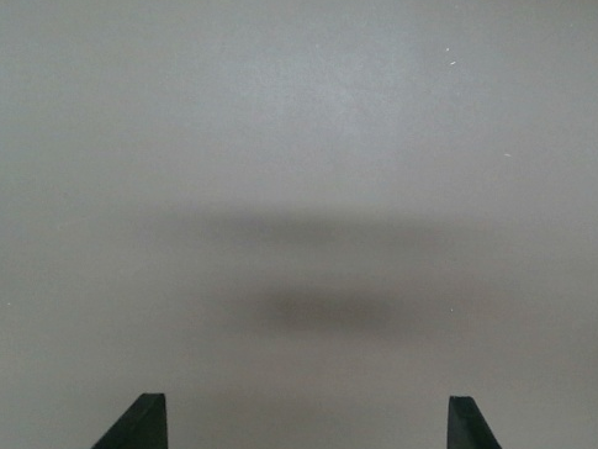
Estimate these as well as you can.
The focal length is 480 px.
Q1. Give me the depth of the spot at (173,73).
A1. The spot at (173,73) sits about 0.449 m away.

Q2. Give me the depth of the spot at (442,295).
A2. The spot at (442,295) sits about 0.465 m away.

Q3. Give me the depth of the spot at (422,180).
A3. The spot at (422,180) sits about 0.449 m away.

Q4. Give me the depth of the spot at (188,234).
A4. The spot at (188,234) sits about 0.472 m away.

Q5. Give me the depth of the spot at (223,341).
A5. The spot at (223,341) sits about 0.486 m away.

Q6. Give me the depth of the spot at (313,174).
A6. The spot at (313,174) sits about 0.456 m away.

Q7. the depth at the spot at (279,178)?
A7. The spot at (279,178) sits about 0.458 m away.

